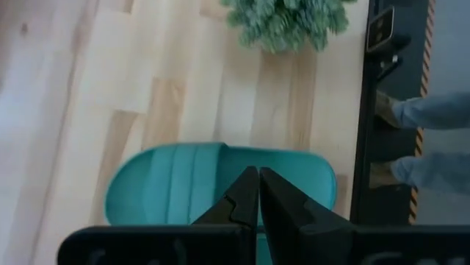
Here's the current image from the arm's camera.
- vertical error from the gripper axis to the teal slide, wrist view: down by 7.7 cm
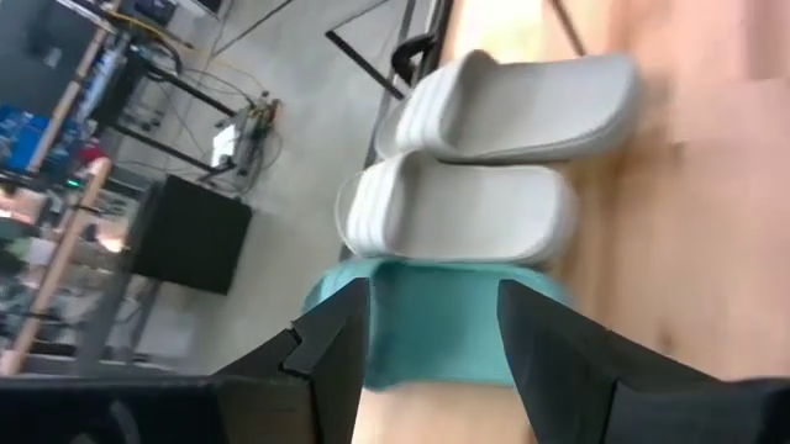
- vertical error from the gripper axis to the pale grey slide at pixel (489, 112), wrist view: up by 2.9 cm
